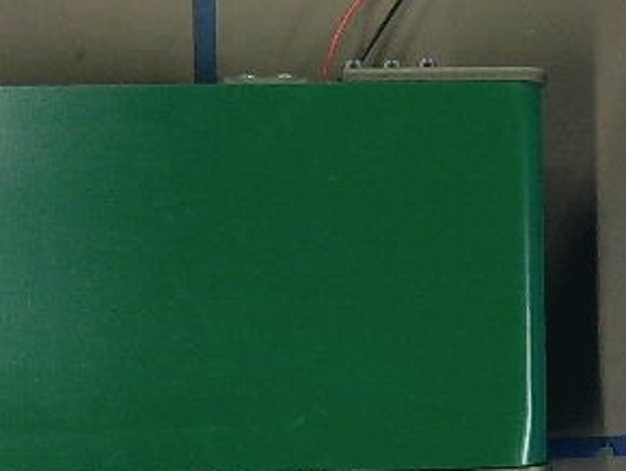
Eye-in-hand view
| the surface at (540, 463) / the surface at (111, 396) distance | 16.9 cm |
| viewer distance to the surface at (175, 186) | 39.1 cm |
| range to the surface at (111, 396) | 38.8 cm |
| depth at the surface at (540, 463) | 38.4 cm |
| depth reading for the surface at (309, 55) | 46.0 cm |
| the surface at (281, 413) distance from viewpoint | 38.7 cm |
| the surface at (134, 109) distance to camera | 39.1 cm |
